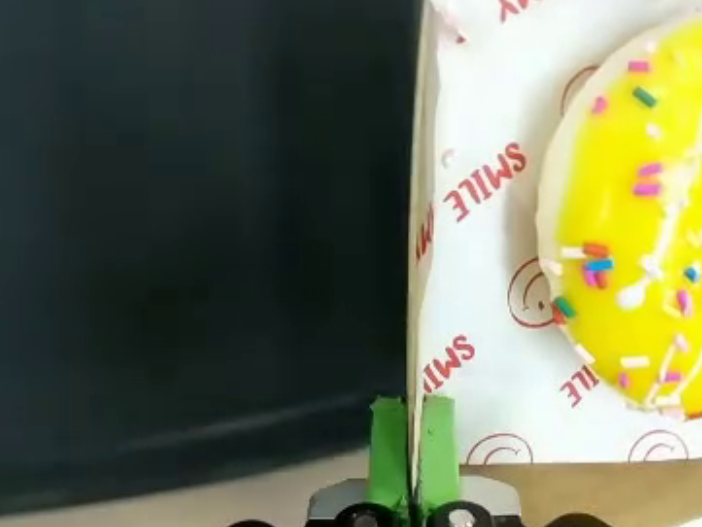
Prompt: What's the z-distance of the black tray at (109, 92) from the camera?
Response: The camera is 20.9 cm from the black tray at (109, 92).

Prompt: Looking at this photo, what's the depth of the spot at pixel (14, 467)?
Response: It's about 22.2 cm away.

Prompt: Is it the case that the spot at pixel (368, 195) is closer to the camera than the spot at pixel (483, 382)? (yes/no)
Response: No.

